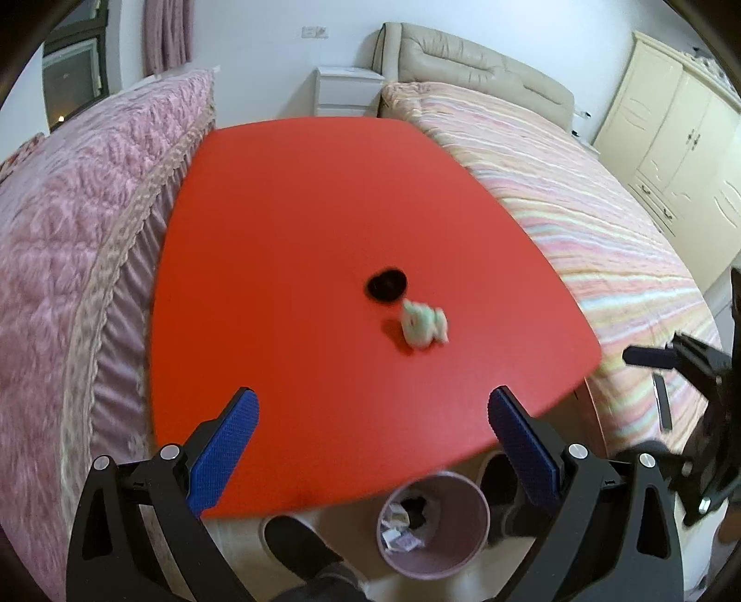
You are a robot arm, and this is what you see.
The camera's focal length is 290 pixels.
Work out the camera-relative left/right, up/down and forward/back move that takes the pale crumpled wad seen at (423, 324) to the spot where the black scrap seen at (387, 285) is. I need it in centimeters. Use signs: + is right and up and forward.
-3.0, 3.8, 3.4
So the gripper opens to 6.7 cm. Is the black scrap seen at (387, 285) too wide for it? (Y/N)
N.
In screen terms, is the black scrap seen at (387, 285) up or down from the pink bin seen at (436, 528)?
up
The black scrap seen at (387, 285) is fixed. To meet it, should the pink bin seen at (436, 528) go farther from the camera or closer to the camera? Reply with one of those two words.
closer
